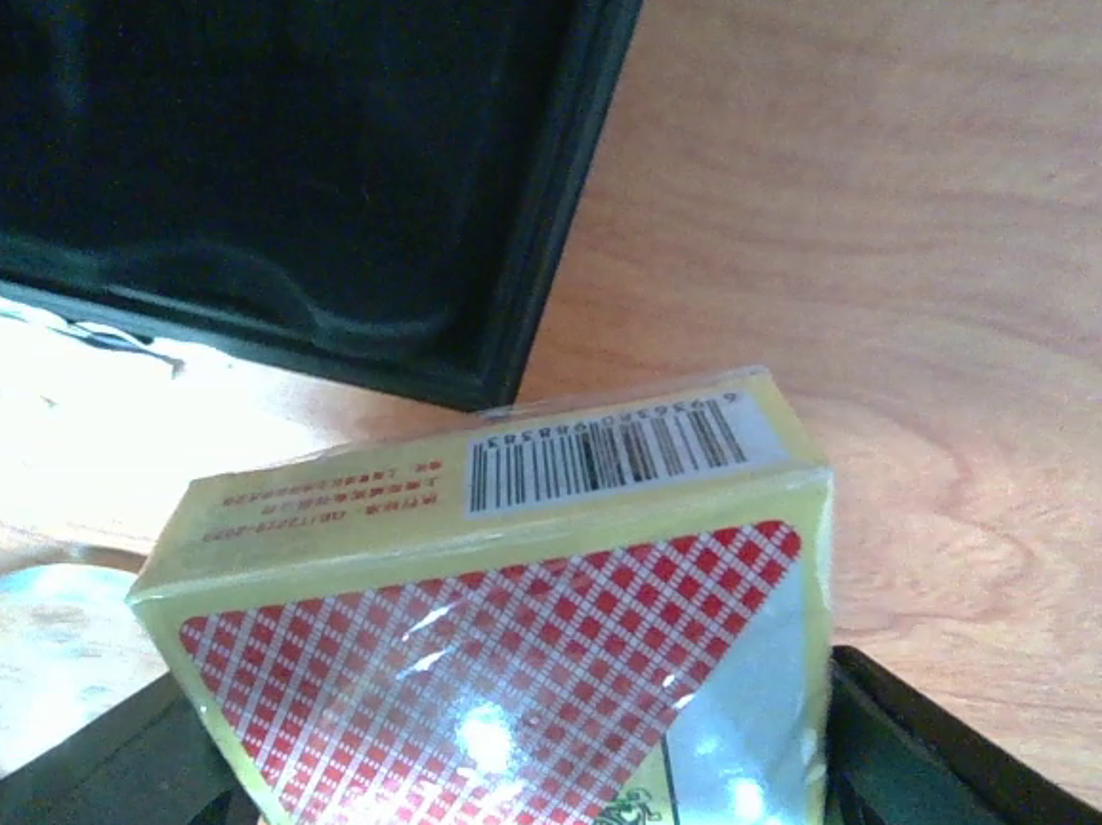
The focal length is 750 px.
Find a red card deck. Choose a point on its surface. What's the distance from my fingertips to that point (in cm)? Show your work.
Where the fingertips would meet: at (530, 682), depth ≈ 9.5 cm
Red card deck: at (503, 629), depth ≈ 6.8 cm
Ahead = object depth − fingertip depth = 6.8 − 9.5 = -2.7 cm
Right of the fingertips ≈ -0.3 cm
Down from the fingertips ≈ -1.4 cm
Distance = √(ahead² + right² + down²) = √((-2.7)² + (-0.3)² + (-1.4)²) = 3.1 cm
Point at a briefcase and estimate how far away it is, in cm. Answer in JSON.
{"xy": [556, 201], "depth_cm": 8.0}
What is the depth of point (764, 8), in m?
0.100
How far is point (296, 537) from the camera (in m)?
0.070
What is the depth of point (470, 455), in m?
0.076
